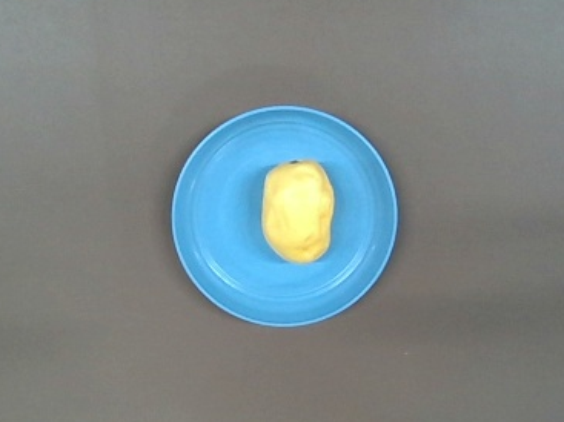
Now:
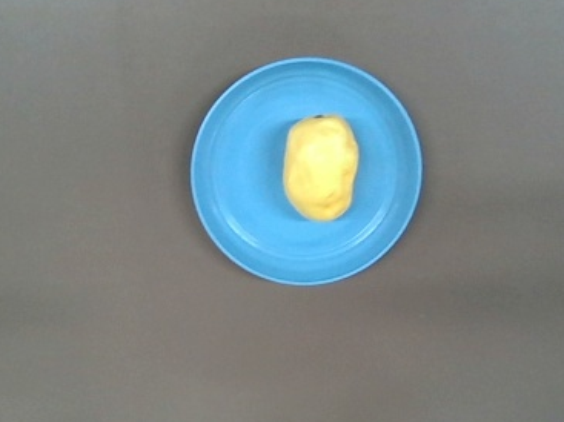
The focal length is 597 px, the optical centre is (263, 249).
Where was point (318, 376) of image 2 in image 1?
[306, 417]
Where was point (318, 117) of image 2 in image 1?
[293, 162]
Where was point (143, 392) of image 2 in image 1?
out of view
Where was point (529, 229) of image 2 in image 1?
[507, 264]
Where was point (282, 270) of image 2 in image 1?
[264, 312]
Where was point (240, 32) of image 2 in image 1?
[216, 83]
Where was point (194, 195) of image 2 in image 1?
[175, 241]
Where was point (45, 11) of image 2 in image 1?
[28, 69]
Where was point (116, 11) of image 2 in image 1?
[95, 67]
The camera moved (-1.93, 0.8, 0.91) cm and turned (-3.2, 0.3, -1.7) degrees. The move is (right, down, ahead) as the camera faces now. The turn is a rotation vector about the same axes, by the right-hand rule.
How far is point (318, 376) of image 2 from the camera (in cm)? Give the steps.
In image 1: (306, 417)
Lens distortion: small
With the camera's turn undone = (306, 417) rotated by (3.2, -0.3, 1.7) degrees = (298, 383)
Shift in x = 298 - 318 = -20 px
Pixels from centre = 298 - 263 = 35 px
Depth = (focal length * move right - pixels from centre * move ahead) / shift = (597 * (-1.93) - 35 * 0.91) / (-20) = (-1152.21 - 31.85) / (-20) = -1184.06 / (-20) = 59.2 cm
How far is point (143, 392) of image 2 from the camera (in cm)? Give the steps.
In image 1: out of view, so can't triangulate
Depth by eye ~ 59.7 cm
